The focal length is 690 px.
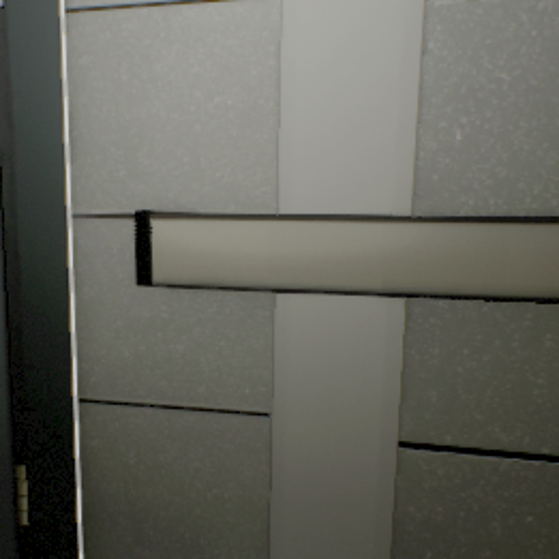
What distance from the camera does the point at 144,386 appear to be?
1730mm

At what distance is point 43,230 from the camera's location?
166cm

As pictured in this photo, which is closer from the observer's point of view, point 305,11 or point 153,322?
point 305,11

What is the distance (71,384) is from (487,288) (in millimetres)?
1018

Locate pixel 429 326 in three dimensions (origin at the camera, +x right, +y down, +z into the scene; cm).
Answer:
(33, 11, 165)

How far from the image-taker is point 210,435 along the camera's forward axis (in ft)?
5.69

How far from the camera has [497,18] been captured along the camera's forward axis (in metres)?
1.53

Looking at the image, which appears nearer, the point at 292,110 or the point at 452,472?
the point at 292,110

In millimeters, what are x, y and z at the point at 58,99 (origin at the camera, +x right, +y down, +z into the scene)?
(-539, -435, 1601)

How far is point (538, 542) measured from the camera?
1703 millimetres

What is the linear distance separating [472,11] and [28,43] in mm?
992

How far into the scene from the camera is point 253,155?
161cm

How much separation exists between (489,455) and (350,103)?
2.83 feet

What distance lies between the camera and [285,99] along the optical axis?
1.56 metres

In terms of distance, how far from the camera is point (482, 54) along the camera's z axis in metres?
1.54

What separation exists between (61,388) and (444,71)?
118 centimetres

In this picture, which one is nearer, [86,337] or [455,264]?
[455,264]

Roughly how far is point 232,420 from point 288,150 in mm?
675

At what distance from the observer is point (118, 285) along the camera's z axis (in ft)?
5.55

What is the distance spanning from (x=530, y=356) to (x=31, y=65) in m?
1.34

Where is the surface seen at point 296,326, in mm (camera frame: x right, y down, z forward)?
(28, 112, 1643)
